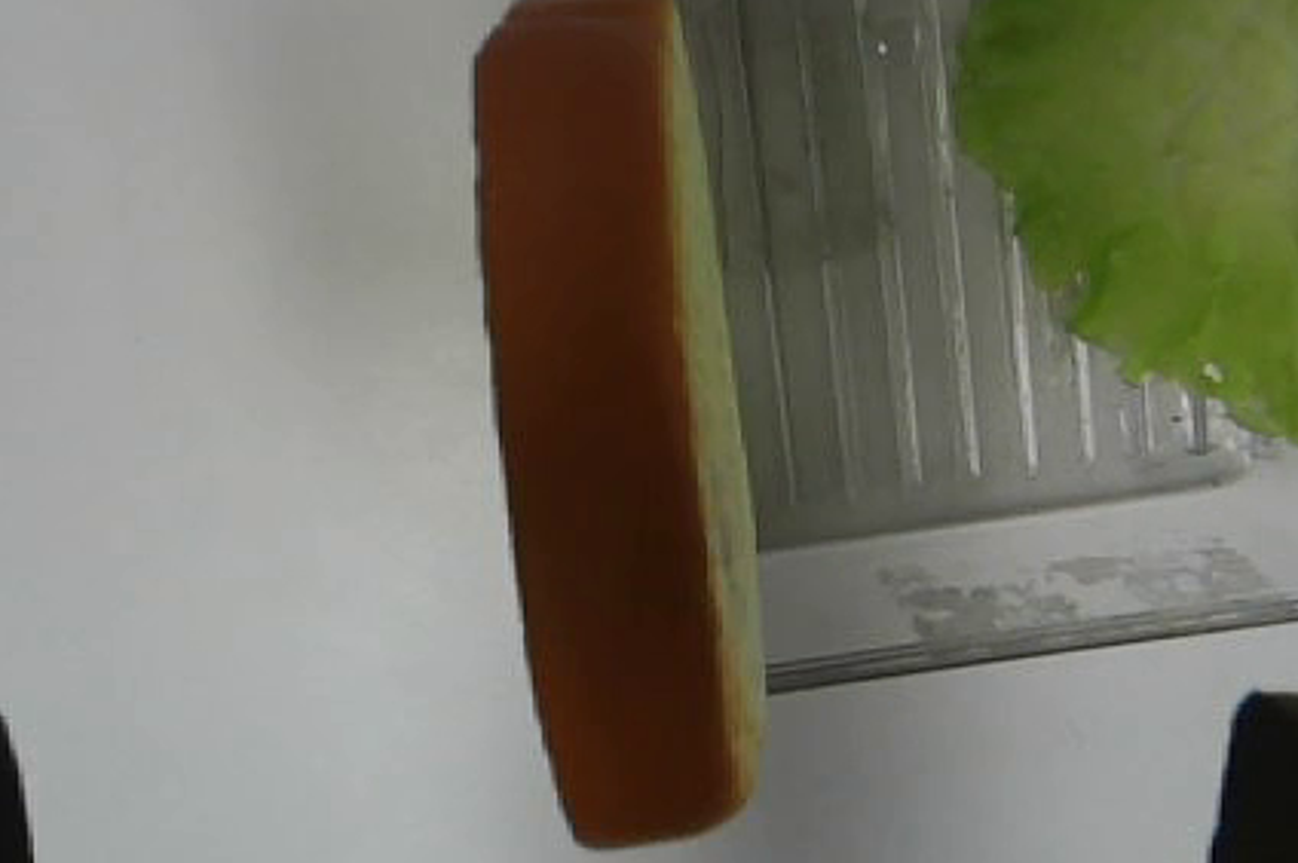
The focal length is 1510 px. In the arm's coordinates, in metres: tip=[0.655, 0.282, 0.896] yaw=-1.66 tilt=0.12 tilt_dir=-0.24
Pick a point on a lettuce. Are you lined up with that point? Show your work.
Lettuce: at (1281, 96)
Where the gripper would land: (588, 367)
Error right in the picture ≈ 0.114 m
Error up in the picture ≈ 0.051 m
Picture right, in the arm's axes = (cos(yaw), sin(yaw)) = (cos(-1.66), sin(-1.66)) = (-0.089, -0.996)
Picture up, in the arm's axes = (-sin(yaw), cos(yaw)) = (0.996, -0.089)
Move = error right × picture right + error up × picture up = 0.114 × (-0.089, -0.996) + 0.051 × (0.996, -0.089) = (0.041, -0.118) m
Target = tip + move = (0.655, 0.282) + (0.041, -0.118) = (0.696, 0.164) m
Distance to move = √(0.041² + (-0.118)²) = 0.125 m
Lined up (within 0.02 m)? 0.125 ≥ 0.02, so no
